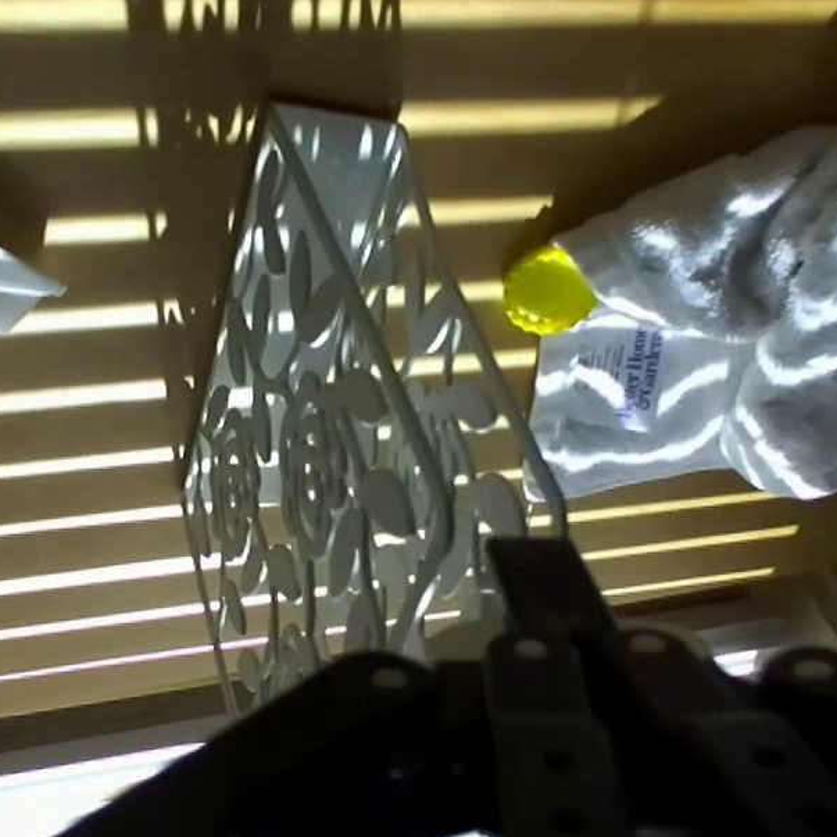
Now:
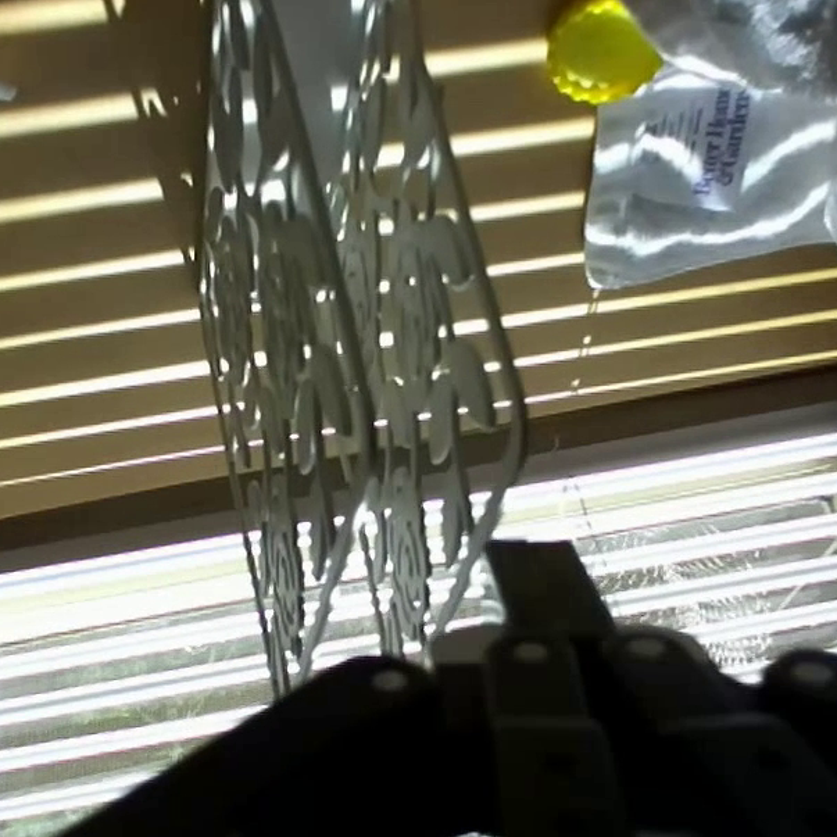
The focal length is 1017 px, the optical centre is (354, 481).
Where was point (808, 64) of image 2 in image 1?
[713, 306]
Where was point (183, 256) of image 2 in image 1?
[174, 453]
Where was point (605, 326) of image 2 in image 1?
hidden
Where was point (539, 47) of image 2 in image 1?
[496, 287]
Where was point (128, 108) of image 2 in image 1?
[150, 315]
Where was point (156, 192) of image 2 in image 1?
[160, 392]
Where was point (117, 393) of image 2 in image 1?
[85, 589]
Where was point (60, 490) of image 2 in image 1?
[6, 694]
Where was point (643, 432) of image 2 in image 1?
hidden
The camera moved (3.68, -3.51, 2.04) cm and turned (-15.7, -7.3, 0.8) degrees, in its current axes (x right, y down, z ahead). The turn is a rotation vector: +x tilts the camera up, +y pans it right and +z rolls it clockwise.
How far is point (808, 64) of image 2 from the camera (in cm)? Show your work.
In image 1: (713, 306)
Lens distortion: small
Corrected for the turn = (713, 306) rotated by (15.7, 7.3, -0.8) degrees = (906, -32)
Shift in x = 906 - 808 = 98 px
Pixels from centre = 906 - 354 = 552 px
Depth = (focal length × move right - pixels from centre × move ahead) / shift = (1017 × 3.68 - 552 × 2.04) / 98 = (3742.56 - 1126.08) / 98 = 2616.48 / 98 = 26.7 cm
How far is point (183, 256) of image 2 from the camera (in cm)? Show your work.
In image 1: (174, 453)
Lens distortion: small
Corrected for the turn = (174, 453) rotated by (15.7, 7.3, -0.8) degrees = (299, 169)
Shift in x = 299 - 183 = 116 px
Pixels from centre = 299 - 354 = -55 px
Depth = (focal length × move right - pixels from centre × move ahead) / shift = (1017 × 3.68 - (-55) × 2.04) / 116 = (3742.56 - (-112.2)) / 116 = 3854.76 / 116 = 33.2 cm
